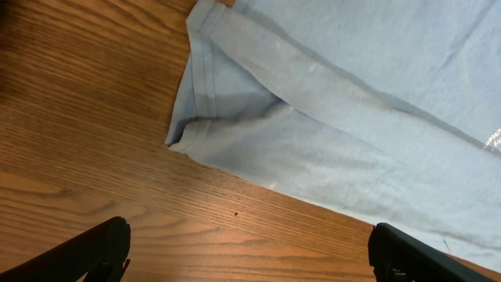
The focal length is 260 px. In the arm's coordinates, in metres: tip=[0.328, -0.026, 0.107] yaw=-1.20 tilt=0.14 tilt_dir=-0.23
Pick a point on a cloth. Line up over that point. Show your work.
Cloth: pixel (338, 100)
Spot straight below the gripper: (238, 136)
Offset right in the image ≈ 0.076 m
Offset up in the image ≈ 0.030 m
Image right, in the arm's axes = (cos(yaw), sin(yaw)) = (cos(-1.20), sin(-1.20)) = (0.362, -0.932)
Image up, in the arm's axes = (-sin(yaw), cos(yaw)) = (0.932, 0.362)
Move = offset right × image right + offset up × image up = 0.076 × (0.362, -0.932) + 0.030 × (0.932, 0.362) = (0.055, -0.060) m
Goal = tip + move = (0.328, -0.026) + (0.055, -0.060) = (0.383, -0.086) m
Length of the move = √(0.055² + (-0.060)²) = 0.081 m
Lined up before moving (within 0.02 m)? 0.081 ≥ 0.02, so no
